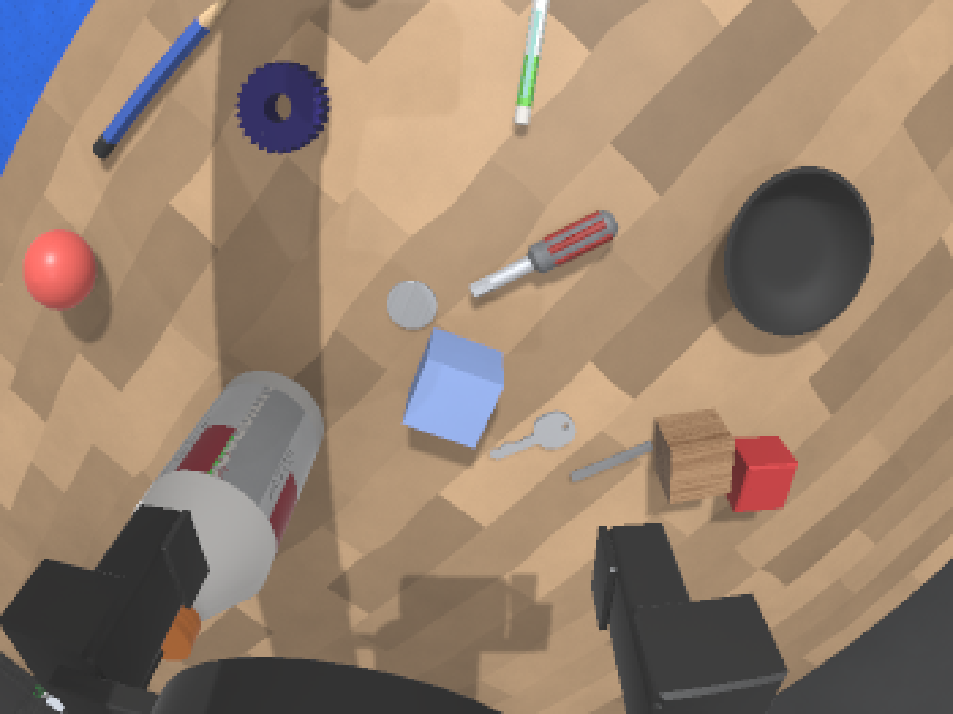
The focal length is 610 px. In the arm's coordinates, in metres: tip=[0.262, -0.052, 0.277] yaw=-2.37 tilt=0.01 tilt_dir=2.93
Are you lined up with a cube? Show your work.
Cube: pixel (456, 388)
Spot straight below the gripper: (439, 295)
Gap right in the picture ≈ 0.010 m
Gap up in the picture ≈ -0.032 m
Picture right, in the arm's axes = (cos(yaw), sin(yaw)) = (cos(-2.37), sin(-2.37)) = (-0.717, -0.697)
Picture up, in the arm's axes = (-sin(yaw), cos(yaw)) = (0.697, -0.717)
Move = gap right × picture right + gap up × picture up = 0.010 × (-0.717, -0.697) + (-0.032) × (0.697, -0.717) = (-0.029, 0.016) m
Goal = tip + move = (0.262, -0.052) + (-0.029, 0.016) = (0.233, -0.036) m
Distance to move = √((-0.029)² + 0.016²) = 0.033 m
Lined up (within 0.02 m)? 0.033 ≥ 0.02, so no
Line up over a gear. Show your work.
Gear: pixel (268, 115)
Spot straight below the gripper: (439, 295)
Gap right in the picture ≈ -0.075 m
Gap up in the picture ≈ 0.090 m
Picture right, in the arm's axes = (cos(yaw), sin(yaw)) = (cos(-2.37), sin(-2.37)) = (-0.717, -0.697)
Picture up, in the arm's axes = (-sin(yaw), cos(yaw)) = (0.697, -0.717)
Move = gap right × picture right + gap up × picture up = -0.075 × (-0.717, -0.697) + 0.090 × (0.697, -0.717) = (0.117, -0.012) m
Goal = tip + move = (0.262, -0.052) + (0.117, -0.012) = (0.379, -0.064) m
Distance to move = √(0.117² + (-0.012)²) = 0.118 m
Lined up already (within 0.02 m)? 0.118 ≥ 0.02, so no
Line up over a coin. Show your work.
Coin: pixel (412, 303)
Spot straight below the gripper: (439, 295)
Gap right in the picture ≈ -0.013 m
Gap up in the picture ≈ -0.004 m
Picture right, in the arm's axes = (cos(yaw), sin(yaw)) = (cos(-2.37), sin(-2.37)) = (-0.717, -0.697)
Picture up, in the arm's axes = (-sin(yaw), cos(yaw)) = (0.697, -0.717)
Move = gap right × picture right + gap up × picture up = -0.013 × (-0.717, -0.697) + (-0.004) × (0.697, -0.717) = (0.007, 0.012) m
Goal = tip + move = (0.262, -0.052) + (0.007, 0.012) = (0.269, -0.040) m
Distance to move = √(0.007² + 0.012²) = 0.014 m
Lined up already (within 0.02 m)? 0.014 < 0.02, so yes
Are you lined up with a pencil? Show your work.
Pencil: pixel (535, 36)
Spot straight below the gripper: (439, 295)
Gap right in the picture ≈ 0.044 m
Gap up in the picture ≈ 0.122 m
Picture right, in the arm's axes = (cos(yaw), sin(yaw)) = (cos(-2.37), sin(-2.37)) = (-0.717, -0.697)
Picture up, in the arm's axes = (-sin(yaw), cos(yaw)) = (0.697, -0.717)
Move = gap right × picture right + gap up × picture up = 0.044 × (-0.717, -0.697) + 0.122 × (0.697, -0.717) = (0.053, -0.118) m
Goal = tip + move = (0.262, -0.052) + (0.053, -0.118) = (0.315, -0.170) m
Distance to move = √(0.053² + (-0.118)²) = 0.129 m
Lined up (within 0.02 m)? 0.129 ≥ 0.02, so no
